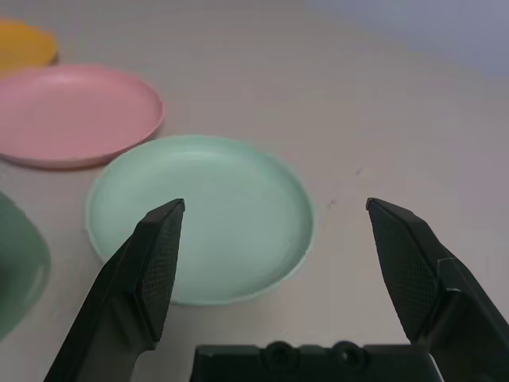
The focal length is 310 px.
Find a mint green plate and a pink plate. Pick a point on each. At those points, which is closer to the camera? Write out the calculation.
Mint green plate: pixel (248, 224), depth ≈ 26.0 cm
Pink plate: pixel (69, 115), depth ≈ 34.9 cm
Compare the depths: 26.0 < 34.9
Closer: mint green plate
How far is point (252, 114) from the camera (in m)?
0.389
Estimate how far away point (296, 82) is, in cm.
46.0
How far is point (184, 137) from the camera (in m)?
0.310
